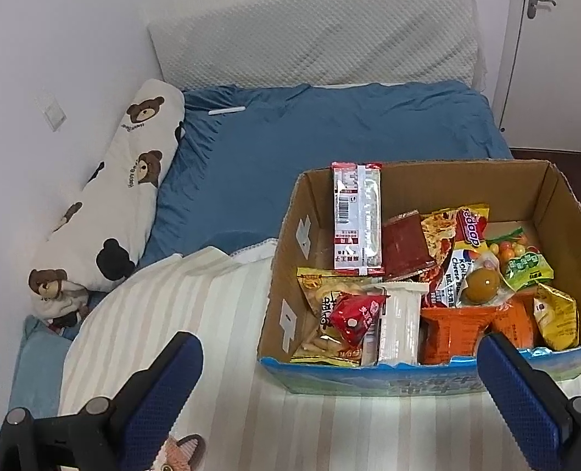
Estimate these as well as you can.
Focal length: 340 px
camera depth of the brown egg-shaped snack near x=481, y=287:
29.9 centimetres
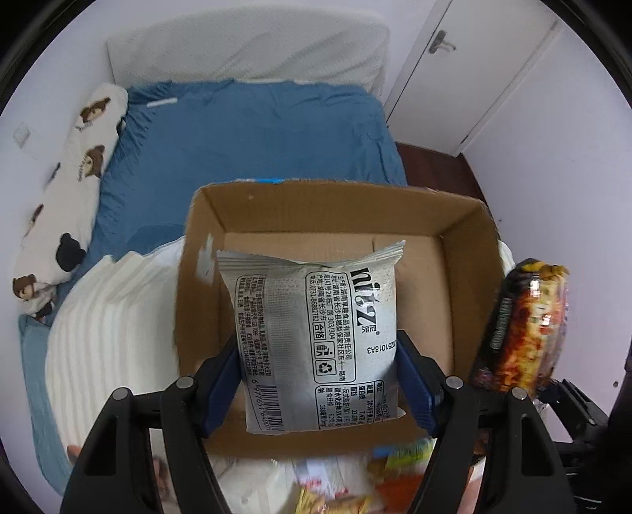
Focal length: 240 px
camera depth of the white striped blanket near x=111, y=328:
21.7 centimetres
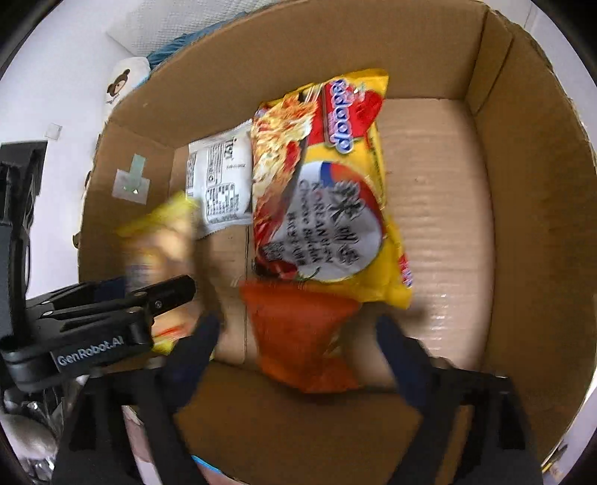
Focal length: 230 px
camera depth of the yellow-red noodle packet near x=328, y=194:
11.9 centimetres
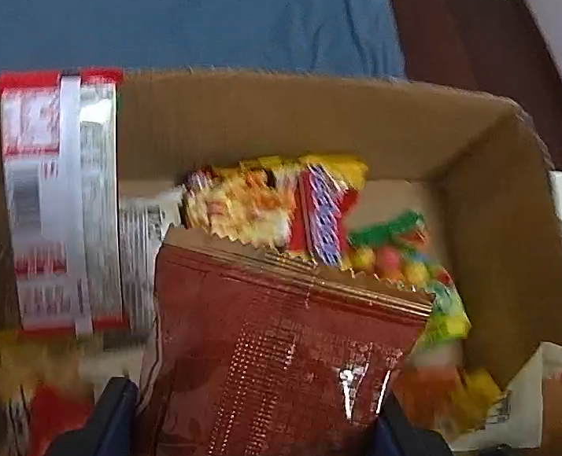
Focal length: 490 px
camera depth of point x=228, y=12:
72.9 centimetres
